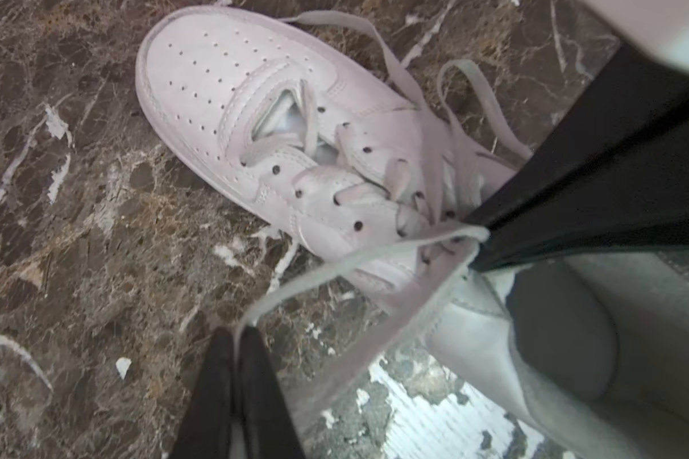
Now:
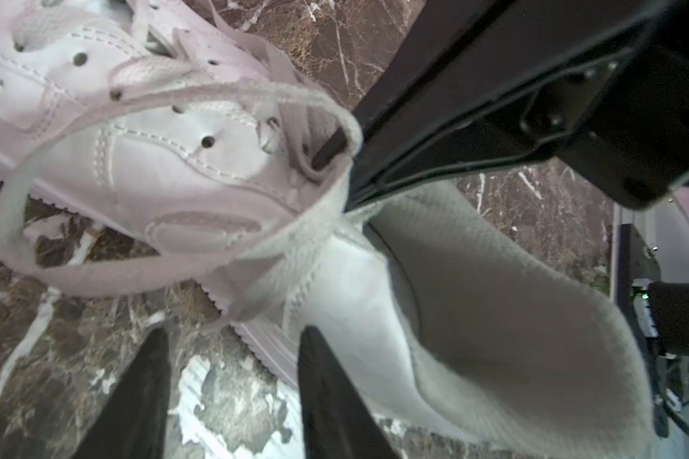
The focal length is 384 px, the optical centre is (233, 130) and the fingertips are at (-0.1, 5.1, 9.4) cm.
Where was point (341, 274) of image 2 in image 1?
[460, 329]
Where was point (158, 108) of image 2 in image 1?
[324, 202]
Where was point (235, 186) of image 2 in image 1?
[377, 259]
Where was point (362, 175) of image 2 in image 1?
[494, 254]
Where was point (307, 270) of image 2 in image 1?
[433, 322]
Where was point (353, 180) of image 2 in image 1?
[478, 261]
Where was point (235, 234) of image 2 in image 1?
[379, 286]
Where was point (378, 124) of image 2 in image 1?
[507, 218]
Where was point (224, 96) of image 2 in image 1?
[370, 191]
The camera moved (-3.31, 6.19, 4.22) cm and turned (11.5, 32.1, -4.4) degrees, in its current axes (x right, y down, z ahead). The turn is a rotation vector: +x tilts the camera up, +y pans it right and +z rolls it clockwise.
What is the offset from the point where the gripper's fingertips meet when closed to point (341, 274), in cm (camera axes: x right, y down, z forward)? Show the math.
In image 1: (460, 329)
Lens distortion: small, but non-square pixels can throw off triangulation
Depth by eye ≈ 9.5 cm
Right of the camera ≈ 2.7 cm
Down from the camera ≈ 3.4 cm
Offset = (right, down, depth) - fingertips = (2.7, 3.4, 9.5) - (-0.1, 5.1, 9.4) = (2.8, -1.7, 0.1) cm
If I closed now, would that point be between the fingertips? maybe
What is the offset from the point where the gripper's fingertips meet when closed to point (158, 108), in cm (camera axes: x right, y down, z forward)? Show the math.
In image 1: (324, 202)
Lens distortion: small
With the camera's turn undone = (324, 202) rotated by (-11.5, -32.1, 4.4) degrees = (91, 291)
Disparity in y = 291 - 108 = 183 px
Pixels from centre = 291 - 130 = 161 px
Depth = (focal length * move down - pixels from centre * move ahead) / disparity = (384 * 6.19 - 161 * 4.22) / 183 = (2376.96 - 679.42) / 183 = 1697.54 / 183 = 9.3 cm
Right of the camera = (x - centre x) * depth / focal length = (158 - 233) * 9.3 / 384 = -1.8 cm
Down from the camera = (y - centre y) * depth / focal length = (108 - 130) * 9.3 / 384 = -0.5 cm
Offset = (right, down, depth) - fingertips = (-1.8, -0.5, 9.3) - (-0.1, 5.1, 9.4) = (-1.7, -5.6, -0.1) cm
If I closed now, would that point be between the fingertips? no
